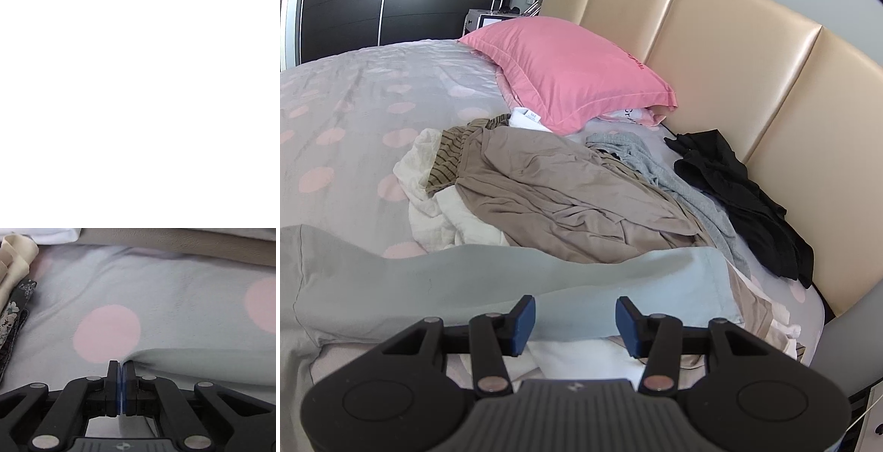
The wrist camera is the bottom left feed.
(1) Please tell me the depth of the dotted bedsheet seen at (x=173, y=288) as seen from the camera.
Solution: 277 mm.
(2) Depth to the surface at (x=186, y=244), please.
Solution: 271 mm.
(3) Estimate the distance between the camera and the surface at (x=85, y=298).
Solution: 294 mm.
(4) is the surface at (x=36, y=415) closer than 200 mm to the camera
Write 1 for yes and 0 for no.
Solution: 1
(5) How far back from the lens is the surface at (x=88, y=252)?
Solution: 320 mm.
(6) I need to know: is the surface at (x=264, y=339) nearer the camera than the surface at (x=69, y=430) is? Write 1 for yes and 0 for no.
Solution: 0
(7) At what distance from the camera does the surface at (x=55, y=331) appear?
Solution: 286 mm.
